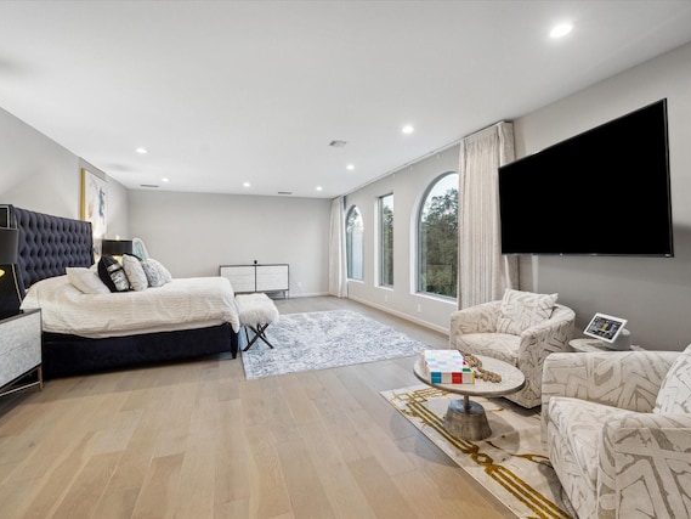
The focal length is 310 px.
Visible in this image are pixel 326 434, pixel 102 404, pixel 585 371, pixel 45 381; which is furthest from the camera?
pixel 45 381

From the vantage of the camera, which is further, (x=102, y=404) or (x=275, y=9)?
(x=102, y=404)

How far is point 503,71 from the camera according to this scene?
2339 mm

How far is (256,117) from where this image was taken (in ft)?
10.3

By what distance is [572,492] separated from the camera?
132 cm

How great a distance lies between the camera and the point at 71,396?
8.43ft

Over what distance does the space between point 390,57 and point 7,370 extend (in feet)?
11.4

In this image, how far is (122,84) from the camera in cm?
248

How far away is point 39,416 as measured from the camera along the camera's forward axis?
2.26m

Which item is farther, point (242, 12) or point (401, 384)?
point (401, 384)

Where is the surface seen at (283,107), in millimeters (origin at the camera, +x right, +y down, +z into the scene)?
(-575, -1412, 2919)

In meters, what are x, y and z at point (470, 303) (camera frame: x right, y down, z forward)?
(1.46, 0.51, 3.66)

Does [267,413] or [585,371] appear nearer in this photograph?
[585,371]

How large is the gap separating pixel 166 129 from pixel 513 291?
12.9ft

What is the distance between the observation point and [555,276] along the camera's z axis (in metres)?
2.89

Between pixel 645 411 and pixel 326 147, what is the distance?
3767 mm

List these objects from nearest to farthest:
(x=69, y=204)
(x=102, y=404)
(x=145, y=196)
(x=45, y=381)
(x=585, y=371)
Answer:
(x=585, y=371)
(x=102, y=404)
(x=45, y=381)
(x=69, y=204)
(x=145, y=196)

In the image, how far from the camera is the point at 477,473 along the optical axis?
5.43ft

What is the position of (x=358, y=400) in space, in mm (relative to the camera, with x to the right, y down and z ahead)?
(107, 1114, 2484)

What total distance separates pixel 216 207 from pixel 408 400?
6257 millimetres

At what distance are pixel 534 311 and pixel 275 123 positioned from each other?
3047mm

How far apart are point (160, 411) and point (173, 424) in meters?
0.26

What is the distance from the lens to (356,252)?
23.8 feet
